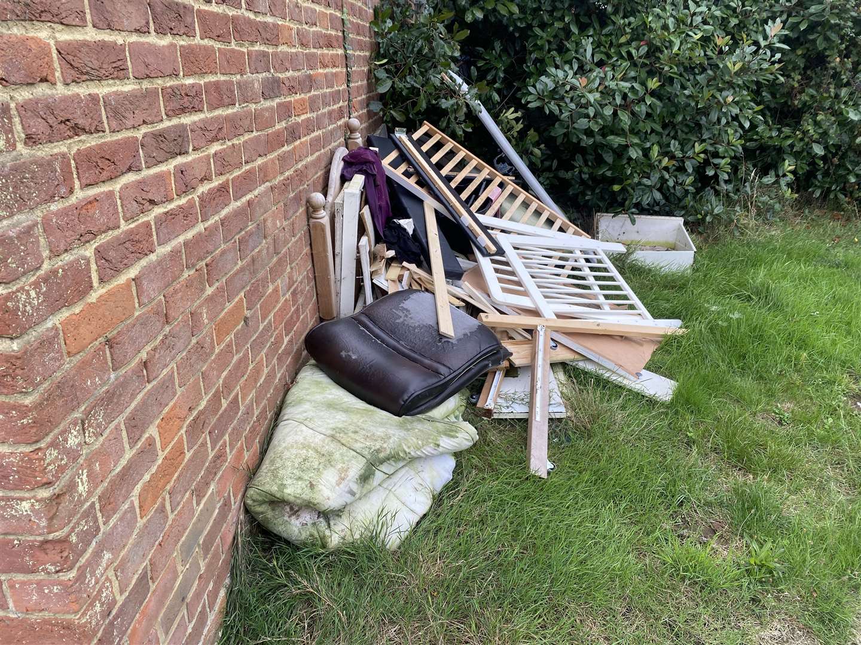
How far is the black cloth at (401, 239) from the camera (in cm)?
363.3
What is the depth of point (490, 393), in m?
3.008
